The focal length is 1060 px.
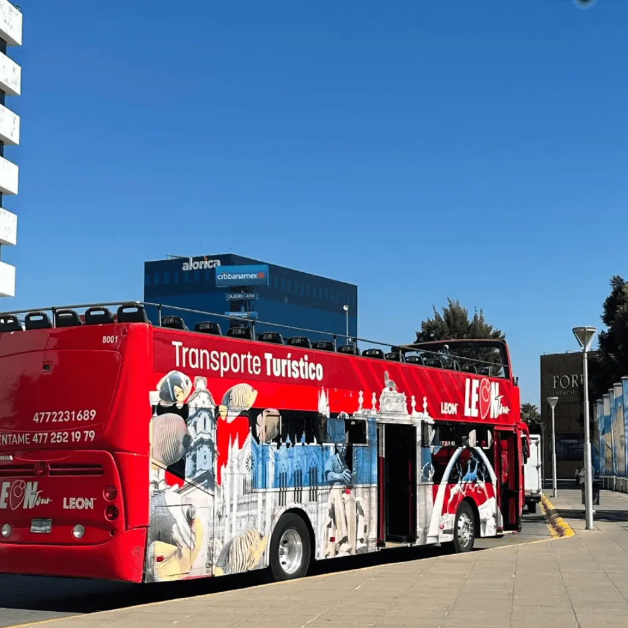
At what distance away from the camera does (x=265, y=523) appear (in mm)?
13700

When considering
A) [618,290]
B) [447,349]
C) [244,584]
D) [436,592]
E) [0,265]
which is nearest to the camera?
[436,592]

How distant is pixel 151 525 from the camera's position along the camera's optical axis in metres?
11.6

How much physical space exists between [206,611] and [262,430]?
11.2ft

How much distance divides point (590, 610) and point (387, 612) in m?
2.12

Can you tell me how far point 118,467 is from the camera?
11.6m

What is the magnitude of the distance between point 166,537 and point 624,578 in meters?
6.17

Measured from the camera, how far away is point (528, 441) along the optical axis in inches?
922

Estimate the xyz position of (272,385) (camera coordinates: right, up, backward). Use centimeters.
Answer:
(-54, -94, -1394)

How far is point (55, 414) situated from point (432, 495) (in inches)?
309

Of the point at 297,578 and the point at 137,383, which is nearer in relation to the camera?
the point at 137,383

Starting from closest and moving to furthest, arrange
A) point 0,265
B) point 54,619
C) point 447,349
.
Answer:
point 54,619 < point 447,349 < point 0,265

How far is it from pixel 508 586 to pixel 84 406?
557 centimetres

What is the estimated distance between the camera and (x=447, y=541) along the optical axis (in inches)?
739

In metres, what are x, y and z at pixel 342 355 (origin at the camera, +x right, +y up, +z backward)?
(0.42, -0.61, -15.68)

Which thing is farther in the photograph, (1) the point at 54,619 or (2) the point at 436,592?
(2) the point at 436,592

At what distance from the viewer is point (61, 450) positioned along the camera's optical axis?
11966 mm

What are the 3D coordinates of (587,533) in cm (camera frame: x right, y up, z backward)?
(572, -460, -2234)

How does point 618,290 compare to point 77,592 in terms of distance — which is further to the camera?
point 618,290

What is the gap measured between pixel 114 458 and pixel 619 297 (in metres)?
46.0

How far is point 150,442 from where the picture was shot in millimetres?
11711

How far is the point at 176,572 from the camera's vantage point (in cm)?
1202

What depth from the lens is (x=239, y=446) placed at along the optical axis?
1323 centimetres
